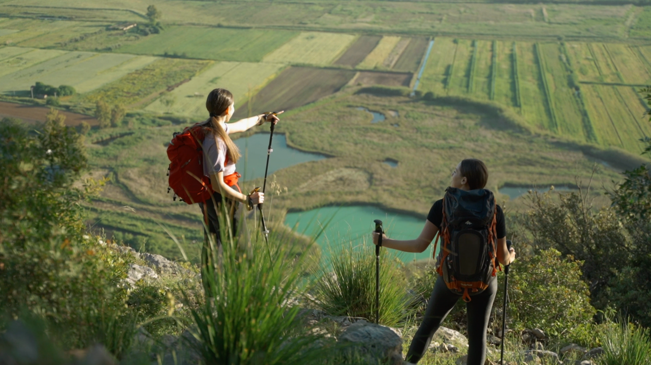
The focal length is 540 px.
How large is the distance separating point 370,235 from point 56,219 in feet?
10.1

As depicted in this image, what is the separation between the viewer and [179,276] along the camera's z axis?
19.9 ft

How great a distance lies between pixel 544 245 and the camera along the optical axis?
11031mm

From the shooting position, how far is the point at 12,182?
2.74 metres

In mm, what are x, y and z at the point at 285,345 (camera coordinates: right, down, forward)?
(-217, 874, 2902)

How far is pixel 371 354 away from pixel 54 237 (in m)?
2.01

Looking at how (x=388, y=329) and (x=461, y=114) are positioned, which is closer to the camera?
(x=388, y=329)

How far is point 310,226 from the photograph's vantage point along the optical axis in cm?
2834

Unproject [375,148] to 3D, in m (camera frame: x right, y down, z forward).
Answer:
(3.92, -2.68, 42.53)

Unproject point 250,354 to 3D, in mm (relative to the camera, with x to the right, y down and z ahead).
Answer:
(-381, 869, 2740)

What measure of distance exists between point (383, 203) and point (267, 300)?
31.7m

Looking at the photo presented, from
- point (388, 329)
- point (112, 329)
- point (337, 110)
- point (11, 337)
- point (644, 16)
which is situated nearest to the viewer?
point (11, 337)

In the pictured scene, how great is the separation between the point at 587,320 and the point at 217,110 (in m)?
5.20

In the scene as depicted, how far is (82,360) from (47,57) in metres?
59.1

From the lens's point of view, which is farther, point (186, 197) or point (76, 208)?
point (186, 197)

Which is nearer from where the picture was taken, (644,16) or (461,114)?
(461,114)

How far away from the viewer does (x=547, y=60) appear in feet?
194

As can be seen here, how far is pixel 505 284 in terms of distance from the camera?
4.33 metres

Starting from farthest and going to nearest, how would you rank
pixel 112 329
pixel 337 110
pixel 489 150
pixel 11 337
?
1. pixel 337 110
2. pixel 489 150
3. pixel 112 329
4. pixel 11 337

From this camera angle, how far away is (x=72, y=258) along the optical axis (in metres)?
2.78

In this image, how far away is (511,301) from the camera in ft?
21.6

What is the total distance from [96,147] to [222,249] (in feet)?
139

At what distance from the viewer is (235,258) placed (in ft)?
10.7
